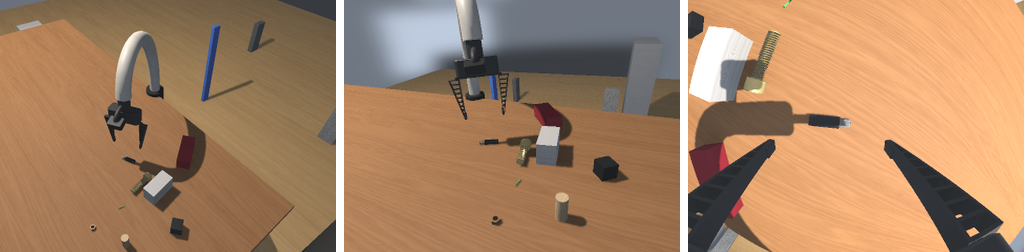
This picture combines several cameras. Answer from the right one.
Can you estimate how far the plug at (828, 121) is from pixel (928, 89)?
16.2 cm

Is the block at (719, 64) nearer the camera than the bolt at (762, 61), or is it the reverse?
The block

In the actual world, the block at (719, 64) is how far from the bolt at (762, 61)?
5.9 cm

How far back from the lens is pixel (926, 70)?
22.8 cm

Please report the distance between the lens and the plug at (828, 121).
21.0 cm

In this photo, does pixel (775, 17) lie less than 13 cm from the point the shot was taken from? Reply YES or NO.
NO

what is distance of pixel (776, 23) to the camera
18.5 cm

